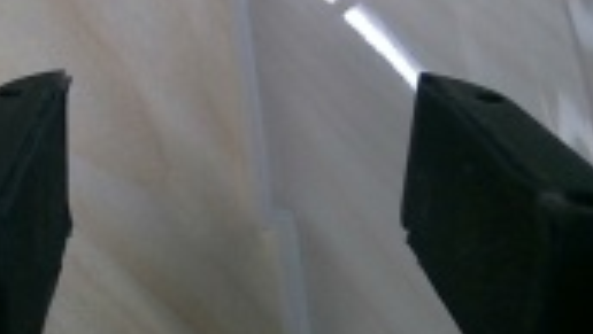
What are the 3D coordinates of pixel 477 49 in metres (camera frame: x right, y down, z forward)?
(0.035, -0.024, 0.156)

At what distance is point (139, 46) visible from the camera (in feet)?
0.47

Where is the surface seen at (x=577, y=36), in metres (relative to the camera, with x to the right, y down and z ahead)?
(0.056, -0.027, 0.160)

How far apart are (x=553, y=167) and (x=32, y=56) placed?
9.7 cm

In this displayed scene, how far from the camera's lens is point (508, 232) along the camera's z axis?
3.24 inches

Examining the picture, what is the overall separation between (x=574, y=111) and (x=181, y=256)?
0.270ft

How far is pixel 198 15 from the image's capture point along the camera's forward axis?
146 millimetres

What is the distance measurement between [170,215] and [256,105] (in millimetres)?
26

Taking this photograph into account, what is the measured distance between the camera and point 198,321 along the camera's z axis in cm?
13.7

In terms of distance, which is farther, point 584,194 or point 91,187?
point 91,187

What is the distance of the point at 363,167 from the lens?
148mm

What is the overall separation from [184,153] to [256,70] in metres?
0.02

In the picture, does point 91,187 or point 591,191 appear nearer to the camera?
point 591,191

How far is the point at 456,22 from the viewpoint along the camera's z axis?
0.16 m

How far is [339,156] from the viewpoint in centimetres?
14.7

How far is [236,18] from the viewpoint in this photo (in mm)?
147

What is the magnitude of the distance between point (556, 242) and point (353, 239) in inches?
2.81

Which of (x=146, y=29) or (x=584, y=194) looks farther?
(x=146, y=29)

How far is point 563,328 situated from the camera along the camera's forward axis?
0.08 m

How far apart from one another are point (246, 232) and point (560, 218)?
75 millimetres

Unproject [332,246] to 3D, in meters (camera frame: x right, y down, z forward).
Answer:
(0.006, 0.014, 0.144)
